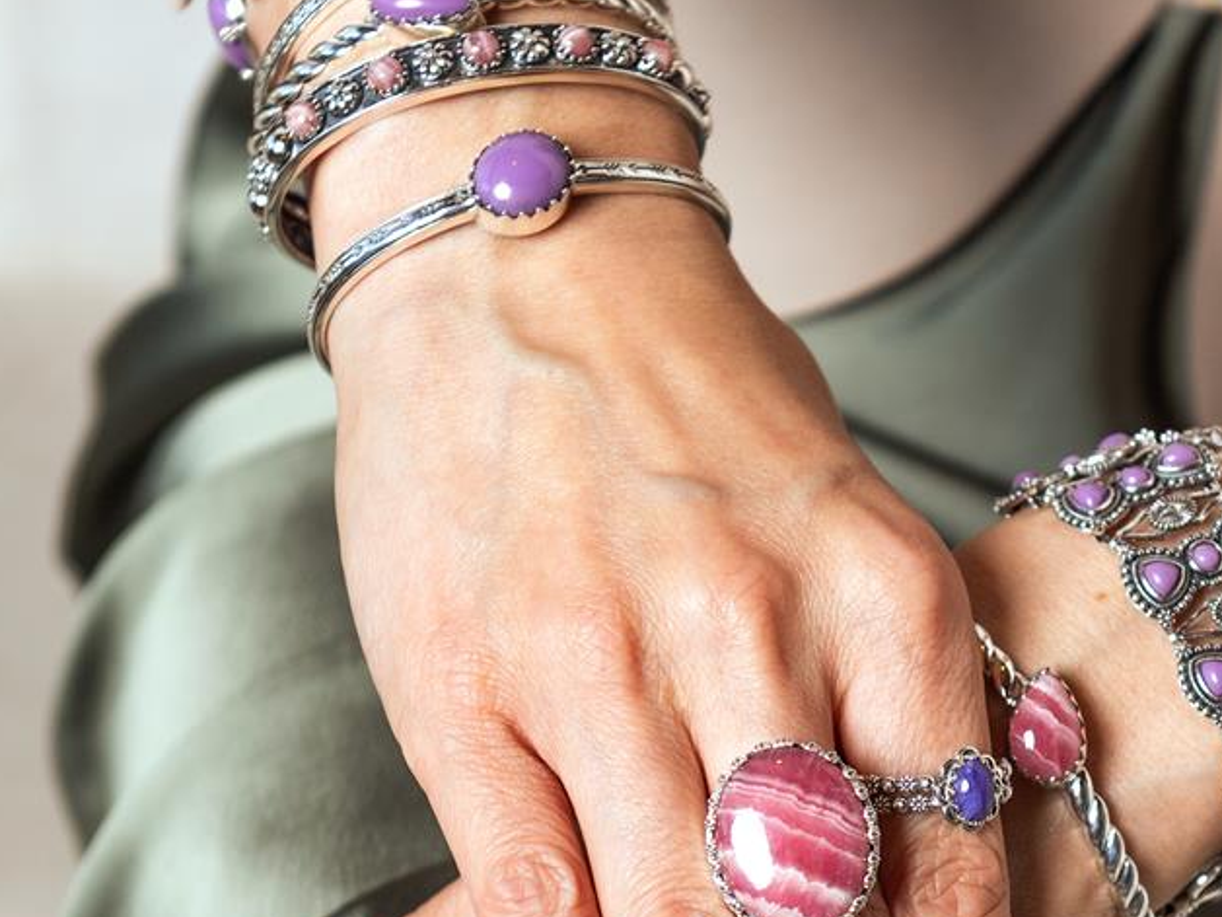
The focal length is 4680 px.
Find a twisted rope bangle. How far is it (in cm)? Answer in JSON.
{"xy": [506, 207], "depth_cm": 68.8}
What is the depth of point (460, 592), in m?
0.680
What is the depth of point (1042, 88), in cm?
88.7
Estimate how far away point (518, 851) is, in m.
0.658
